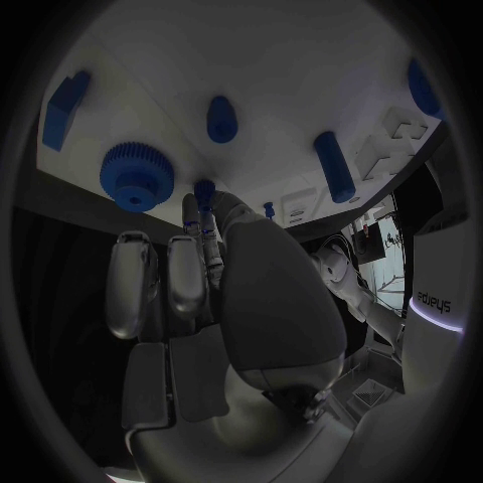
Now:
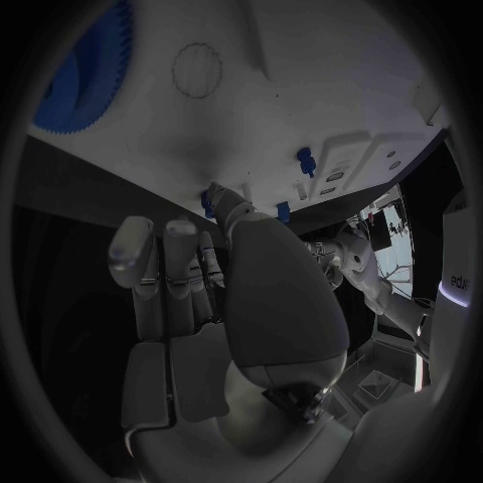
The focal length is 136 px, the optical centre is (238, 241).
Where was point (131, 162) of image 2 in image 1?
[164, 213]
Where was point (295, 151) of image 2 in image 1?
[261, 205]
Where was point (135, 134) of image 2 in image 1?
[169, 204]
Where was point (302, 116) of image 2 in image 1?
[259, 192]
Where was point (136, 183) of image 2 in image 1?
[164, 221]
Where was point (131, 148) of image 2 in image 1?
[166, 209]
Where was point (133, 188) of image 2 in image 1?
[162, 223]
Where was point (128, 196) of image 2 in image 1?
[157, 226]
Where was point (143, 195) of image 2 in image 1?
[167, 226]
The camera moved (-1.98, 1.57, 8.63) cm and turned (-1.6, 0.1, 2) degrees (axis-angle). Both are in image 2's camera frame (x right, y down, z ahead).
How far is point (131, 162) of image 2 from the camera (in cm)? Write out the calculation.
In image 1: (164, 213)
Lens distortion: too large to triangulate
Depth ≈ 7.4 cm
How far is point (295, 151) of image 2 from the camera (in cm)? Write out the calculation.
In image 1: (261, 205)
Lens distortion: too large to triangulate
Depth ≈ 10.5 cm
